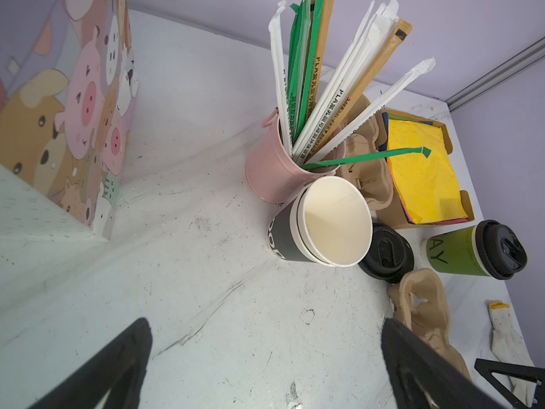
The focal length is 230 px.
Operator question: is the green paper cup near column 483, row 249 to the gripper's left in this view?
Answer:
Nope.
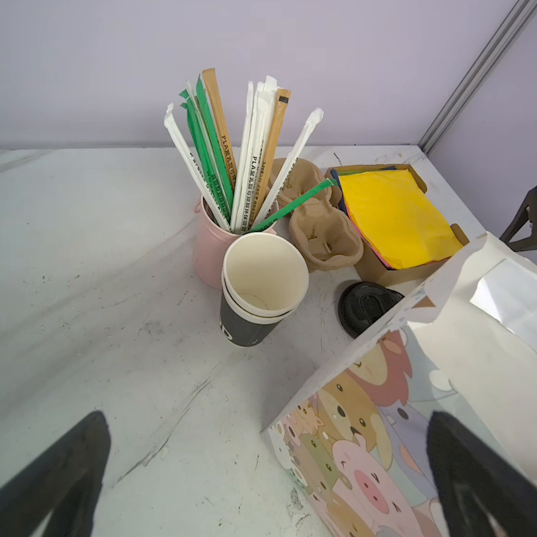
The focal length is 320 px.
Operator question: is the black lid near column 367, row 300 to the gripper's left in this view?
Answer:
Nope.
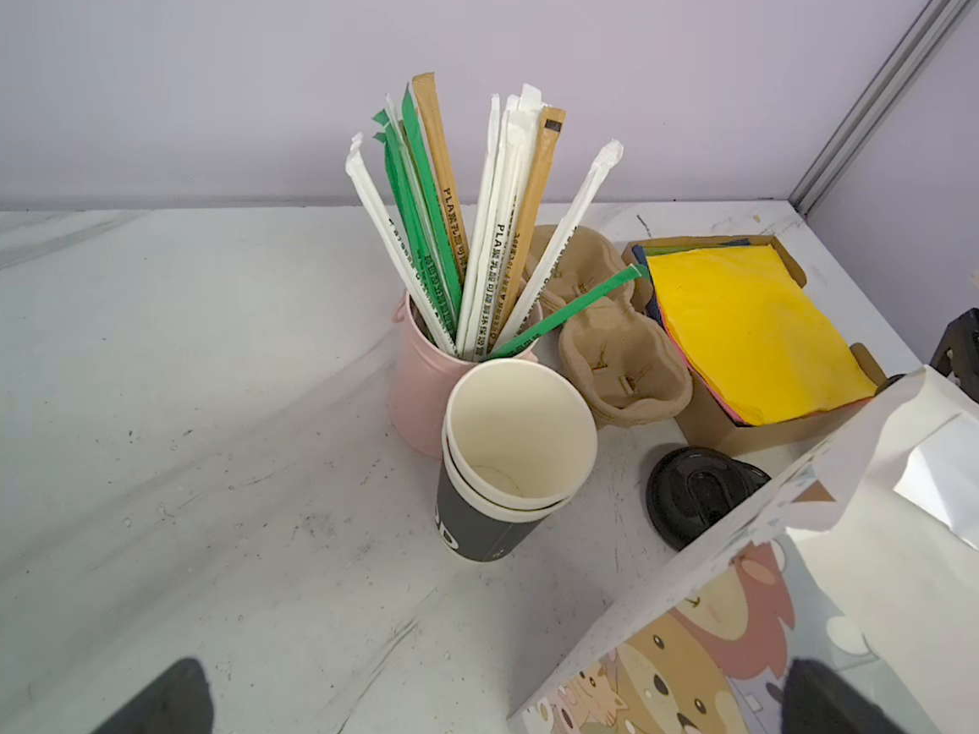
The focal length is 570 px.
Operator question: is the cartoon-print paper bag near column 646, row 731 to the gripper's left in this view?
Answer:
Nope.
